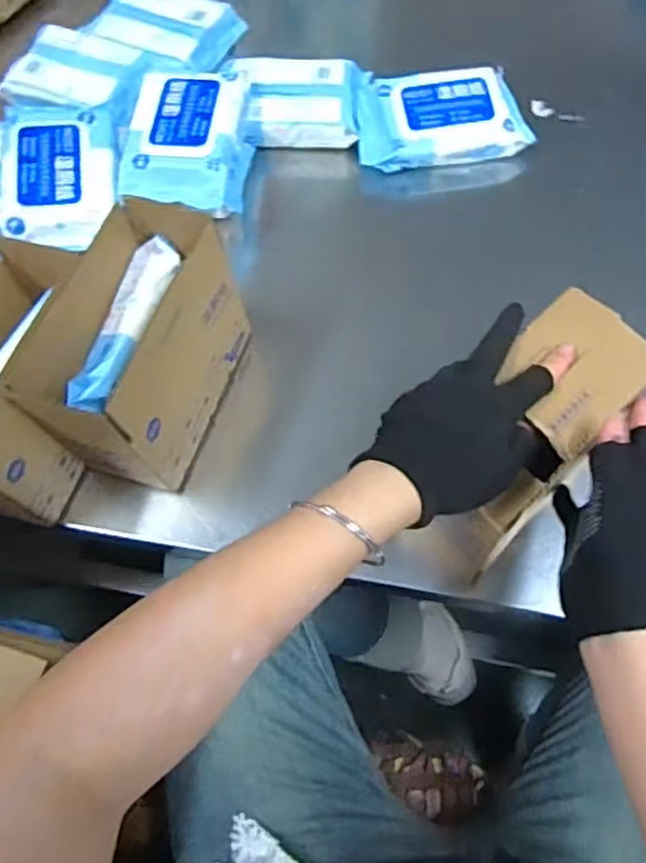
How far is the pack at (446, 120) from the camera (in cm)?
70.8
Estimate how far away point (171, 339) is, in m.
0.50
